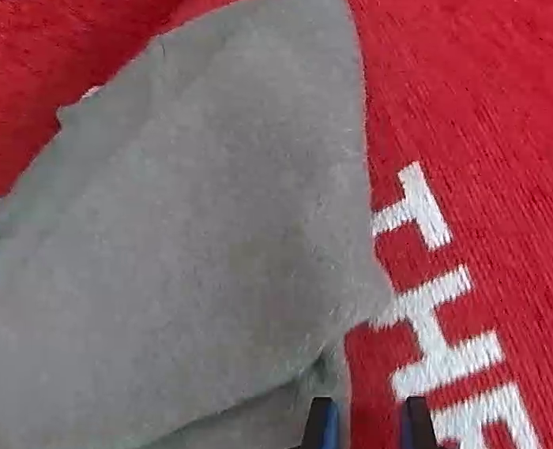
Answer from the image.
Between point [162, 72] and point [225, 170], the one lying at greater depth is point [162, 72].
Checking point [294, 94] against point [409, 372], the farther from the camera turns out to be point [294, 94].
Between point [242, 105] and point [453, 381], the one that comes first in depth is point [453, 381].
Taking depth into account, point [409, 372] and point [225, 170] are 4.1 inches apart.
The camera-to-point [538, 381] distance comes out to 4.5 inches.
